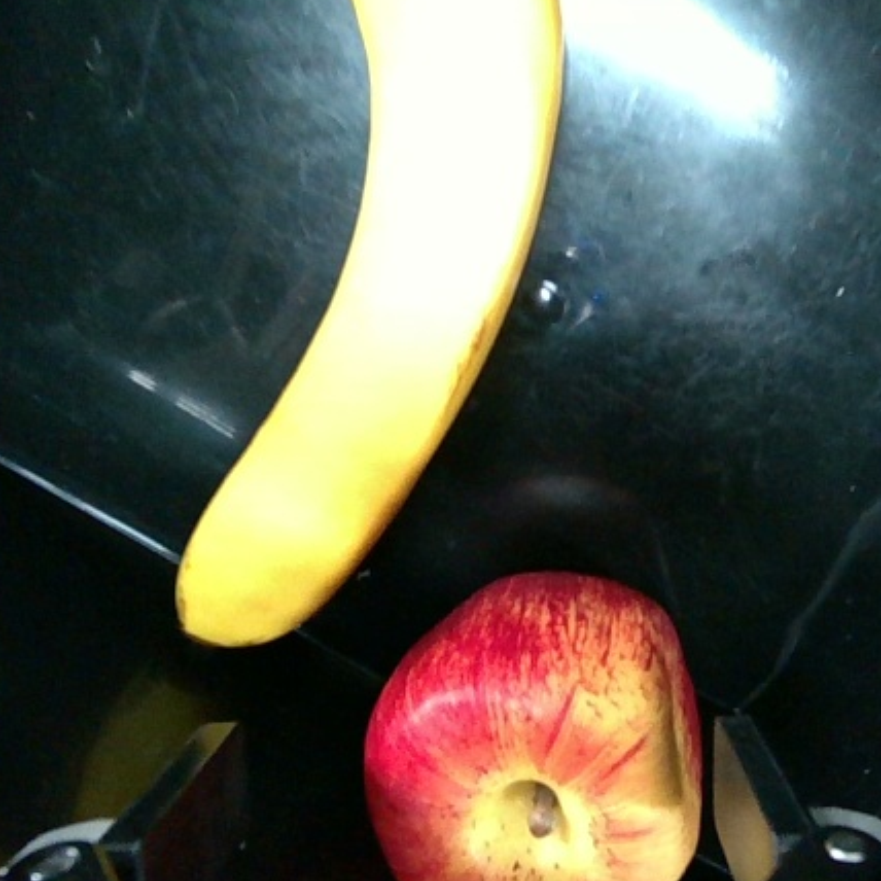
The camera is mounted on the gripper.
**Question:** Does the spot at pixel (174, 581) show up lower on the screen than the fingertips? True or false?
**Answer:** false

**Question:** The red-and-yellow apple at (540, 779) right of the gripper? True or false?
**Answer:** true

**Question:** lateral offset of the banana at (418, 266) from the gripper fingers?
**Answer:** left by 0.4 in

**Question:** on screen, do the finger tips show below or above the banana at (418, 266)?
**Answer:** below

